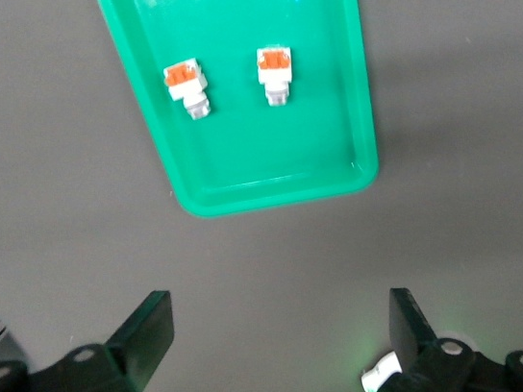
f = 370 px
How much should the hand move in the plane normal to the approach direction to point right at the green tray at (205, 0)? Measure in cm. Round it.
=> left by 10 cm, up by 23 cm
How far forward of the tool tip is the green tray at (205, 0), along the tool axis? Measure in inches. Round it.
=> 10 in
